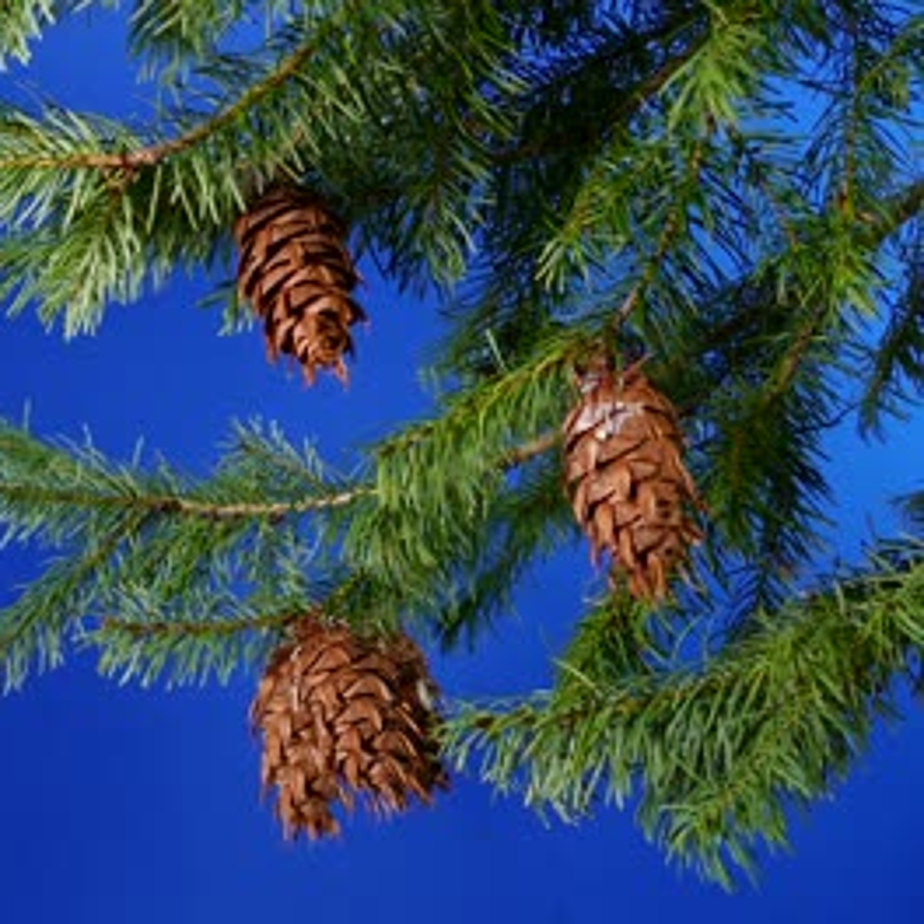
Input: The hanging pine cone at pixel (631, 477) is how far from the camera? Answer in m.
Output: 1.12
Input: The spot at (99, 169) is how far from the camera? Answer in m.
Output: 1.13
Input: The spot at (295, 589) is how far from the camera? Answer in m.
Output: 1.27
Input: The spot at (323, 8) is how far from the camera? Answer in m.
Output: 1.12
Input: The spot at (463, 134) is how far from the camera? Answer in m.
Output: 1.21
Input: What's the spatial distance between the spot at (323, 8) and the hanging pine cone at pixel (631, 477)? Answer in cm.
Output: 17
